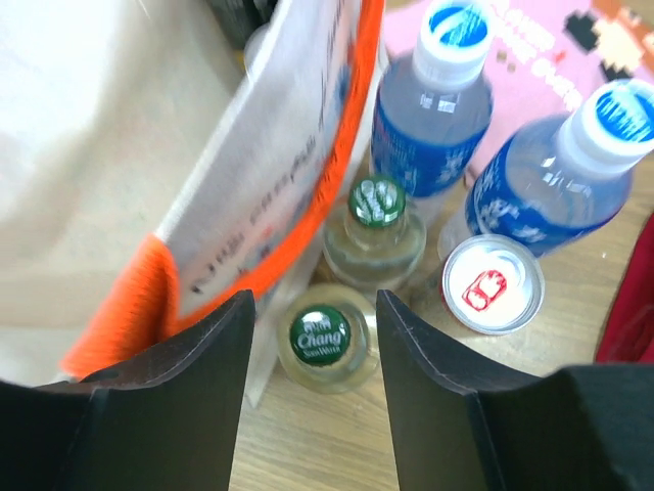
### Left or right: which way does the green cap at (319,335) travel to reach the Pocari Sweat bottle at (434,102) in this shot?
Right.

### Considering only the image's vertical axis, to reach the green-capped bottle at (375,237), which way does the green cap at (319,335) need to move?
Up.

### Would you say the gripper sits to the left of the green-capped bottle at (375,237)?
Yes.

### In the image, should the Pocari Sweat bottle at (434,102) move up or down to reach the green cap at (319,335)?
Down.

